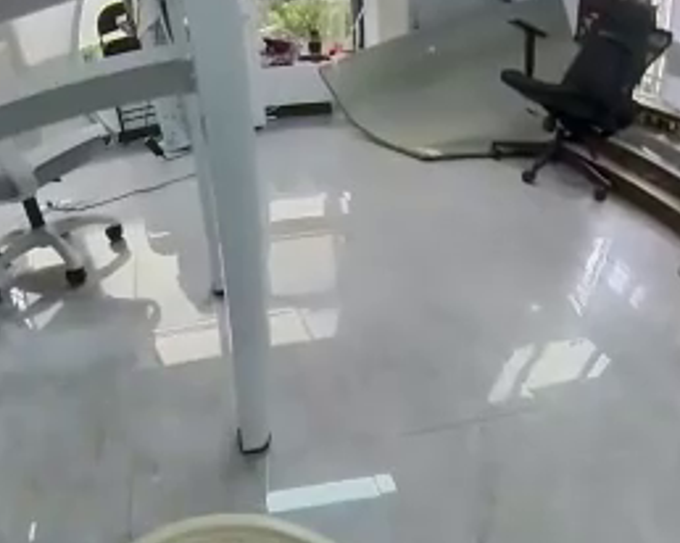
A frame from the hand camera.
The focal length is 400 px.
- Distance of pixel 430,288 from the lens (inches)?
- approximately 46 inches
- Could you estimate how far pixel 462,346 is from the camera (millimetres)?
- approximately 965 millimetres
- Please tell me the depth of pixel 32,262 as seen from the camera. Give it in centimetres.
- approximately 121 centimetres
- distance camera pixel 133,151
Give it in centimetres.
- approximately 250 centimetres
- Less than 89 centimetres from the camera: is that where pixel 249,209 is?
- yes
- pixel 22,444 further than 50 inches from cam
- no
